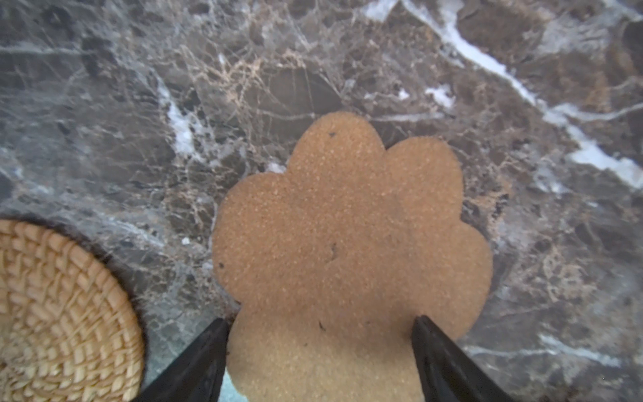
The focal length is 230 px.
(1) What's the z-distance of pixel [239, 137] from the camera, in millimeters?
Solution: Approximately 93 mm
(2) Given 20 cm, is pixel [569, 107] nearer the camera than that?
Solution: Yes
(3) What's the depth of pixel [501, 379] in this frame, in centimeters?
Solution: Approximately 11 cm
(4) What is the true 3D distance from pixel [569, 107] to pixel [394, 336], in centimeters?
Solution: Approximately 12 cm
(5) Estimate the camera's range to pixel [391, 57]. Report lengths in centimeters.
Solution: Approximately 9 cm
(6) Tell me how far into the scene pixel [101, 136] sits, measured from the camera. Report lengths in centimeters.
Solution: Approximately 9 cm
